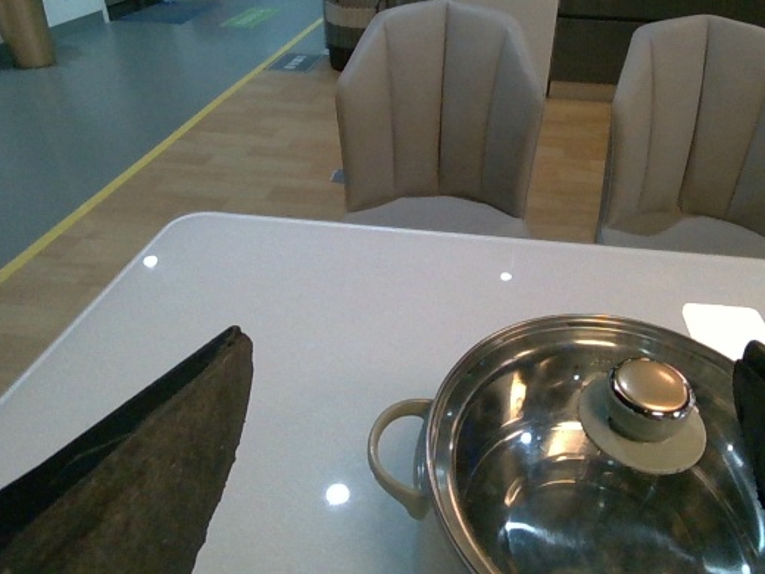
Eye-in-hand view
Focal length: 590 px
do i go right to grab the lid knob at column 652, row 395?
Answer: yes
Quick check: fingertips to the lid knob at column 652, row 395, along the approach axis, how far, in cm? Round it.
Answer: 14 centimetres
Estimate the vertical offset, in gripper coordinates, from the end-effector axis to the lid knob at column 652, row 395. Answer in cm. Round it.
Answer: down 16 centimetres
